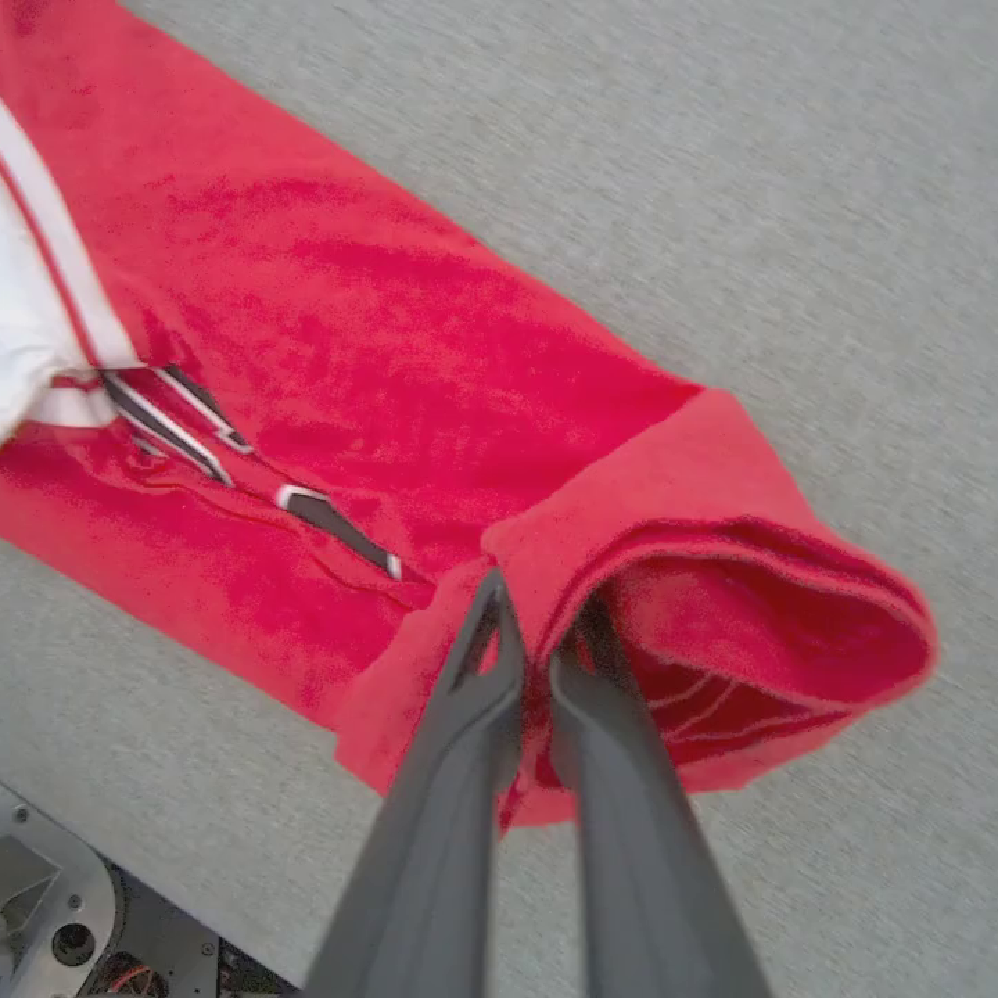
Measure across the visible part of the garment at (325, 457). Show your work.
Real size: about 15.2 cm
Opposite edges: (208, 657), (460, 229)
Apparent size = sqrt((460 - 208)^2 + (657 - 229)^2) = 497 px
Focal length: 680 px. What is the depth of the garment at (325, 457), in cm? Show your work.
Depth = focal length * real size / apparent size = 680 * 15.2 / 497 = 20.8 cm
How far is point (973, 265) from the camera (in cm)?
22.1
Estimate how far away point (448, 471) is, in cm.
20.1
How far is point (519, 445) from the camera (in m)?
0.20
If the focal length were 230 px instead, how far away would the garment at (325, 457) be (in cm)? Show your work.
Depth = focal length * real size / apparent size = 230 * 15.2 / 497 = 7.0 cm
